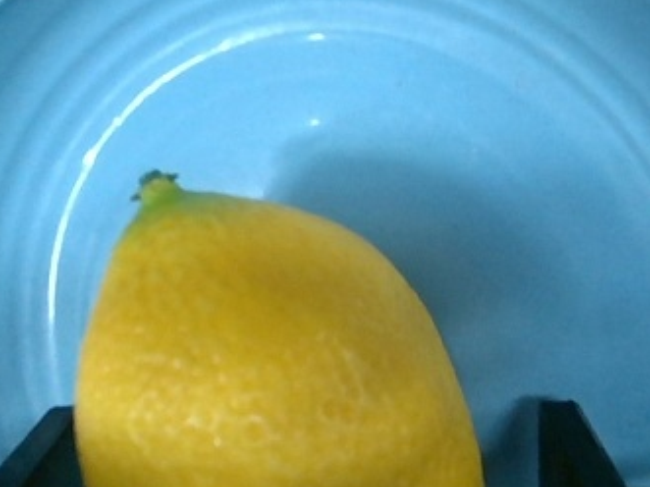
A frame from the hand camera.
Is the blue plate seen at (560, 156) positioned to the left or right of the gripper in this frame?
=> Right, that's it.
fingers to the lemon seen at (275, 409) how far
A rough figure will do.
=> roughly 6 centimeters
